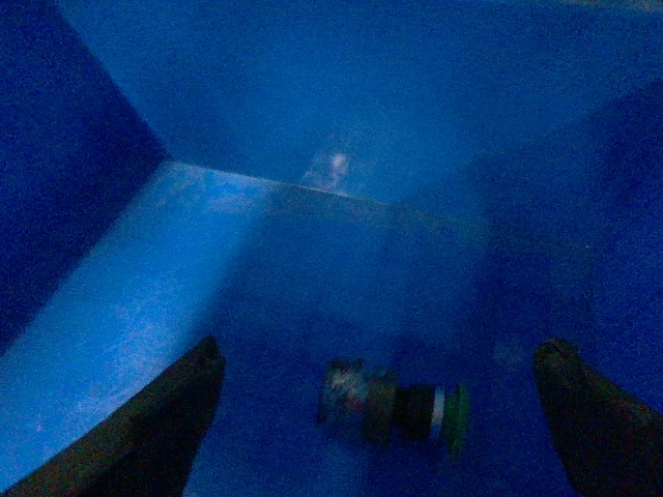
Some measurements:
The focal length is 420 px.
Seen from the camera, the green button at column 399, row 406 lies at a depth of 23.3 cm.
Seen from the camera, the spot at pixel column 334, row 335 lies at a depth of 28.1 cm.
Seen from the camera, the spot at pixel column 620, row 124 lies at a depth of 23.7 cm.
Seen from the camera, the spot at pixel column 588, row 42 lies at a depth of 21.1 cm.
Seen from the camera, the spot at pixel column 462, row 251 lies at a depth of 31.4 cm.
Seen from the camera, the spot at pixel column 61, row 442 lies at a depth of 24.8 cm.
